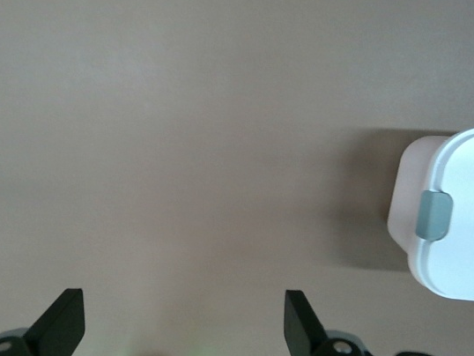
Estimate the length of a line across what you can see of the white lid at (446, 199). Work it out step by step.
True span ≈ 21.4 cm
Edge pixels: (446, 142), (446, 296)
Span in pixels = 296 − 142 = 154 px
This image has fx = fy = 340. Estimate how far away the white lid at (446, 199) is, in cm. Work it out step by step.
Distance from the camera = focal length × true span ÷ span in pixels = 340 × 21.4 ÷ 154 = 47.2 cm
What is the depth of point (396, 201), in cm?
55.9
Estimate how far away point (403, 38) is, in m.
0.543
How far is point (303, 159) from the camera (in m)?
0.593
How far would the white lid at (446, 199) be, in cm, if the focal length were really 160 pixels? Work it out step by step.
Distance from the camera = focal length × true span ÷ span in pixels = 160 × 21.4 ÷ 154 = 22.2 cm
